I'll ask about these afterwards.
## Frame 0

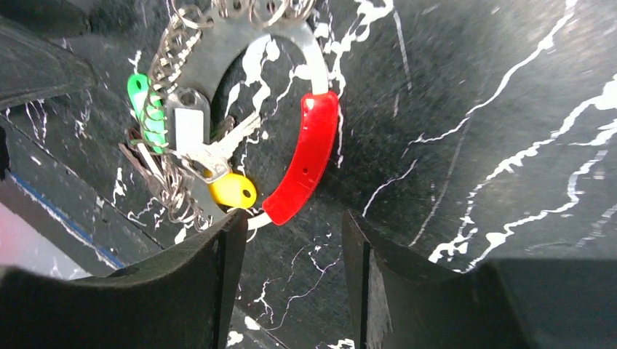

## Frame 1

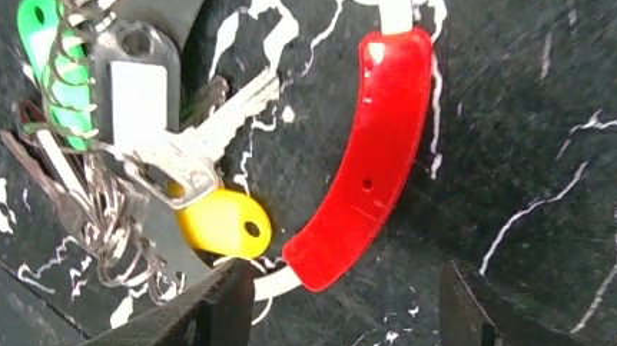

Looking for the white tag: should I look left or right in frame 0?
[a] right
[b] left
b
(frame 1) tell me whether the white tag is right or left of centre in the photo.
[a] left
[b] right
a
